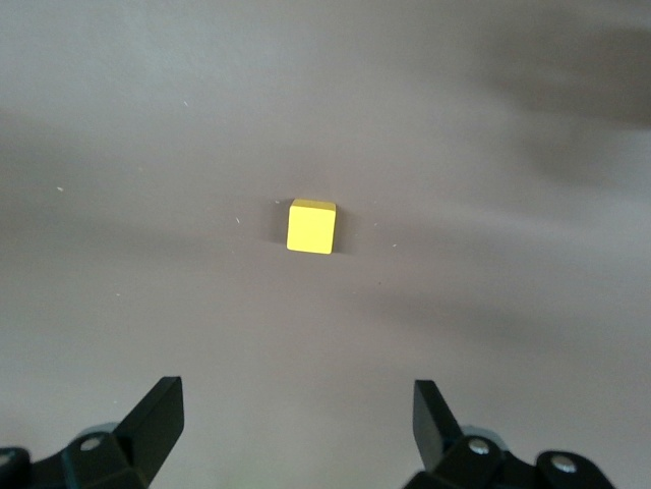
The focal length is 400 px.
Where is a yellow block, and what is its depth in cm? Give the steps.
Pixel: (310, 233)
Opposite edges: (289, 224), (333, 228)
Apparent size = √((333 - 289)² + (228 - 224)²) = 44 px
Actual size ≈ 4.8 cm
Depth = focal length · actual size / apparent size = 400 · 4.8 / 44 = 43.6 cm
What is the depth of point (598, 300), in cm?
49.3
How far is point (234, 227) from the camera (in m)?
0.480
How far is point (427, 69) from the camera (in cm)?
42.1
